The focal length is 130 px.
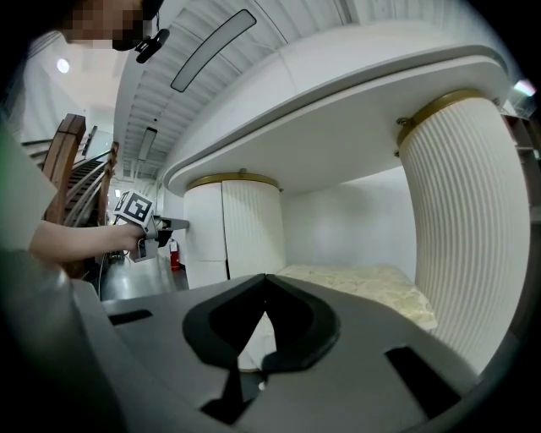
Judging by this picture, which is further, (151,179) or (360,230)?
(151,179)

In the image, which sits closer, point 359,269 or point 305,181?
point 359,269

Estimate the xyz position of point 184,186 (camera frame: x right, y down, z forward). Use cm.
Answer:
(-30.2, -9.6, 41.1)

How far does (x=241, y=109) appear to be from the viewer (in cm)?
109.2

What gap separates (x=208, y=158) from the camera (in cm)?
27.7

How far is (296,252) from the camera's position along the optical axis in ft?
2.358

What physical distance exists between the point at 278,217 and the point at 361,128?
0.360 meters

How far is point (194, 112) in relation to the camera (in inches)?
69.18

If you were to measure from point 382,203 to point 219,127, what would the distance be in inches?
65.83

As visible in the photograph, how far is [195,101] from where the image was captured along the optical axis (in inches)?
61.13

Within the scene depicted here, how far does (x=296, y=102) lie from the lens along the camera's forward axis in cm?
16.2

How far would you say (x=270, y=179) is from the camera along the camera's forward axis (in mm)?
447

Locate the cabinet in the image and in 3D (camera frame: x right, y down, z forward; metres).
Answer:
[233,227], at (-0.096, 0.041, 0.348)

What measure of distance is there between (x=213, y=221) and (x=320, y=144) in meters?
0.337

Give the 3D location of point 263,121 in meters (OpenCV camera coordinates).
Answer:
(-0.009, -0.163, 0.200)

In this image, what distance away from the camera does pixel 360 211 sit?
1.762 ft

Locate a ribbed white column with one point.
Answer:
(456, 227)

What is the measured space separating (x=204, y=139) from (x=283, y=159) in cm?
168.8

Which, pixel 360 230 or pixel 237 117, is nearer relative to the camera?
pixel 360 230
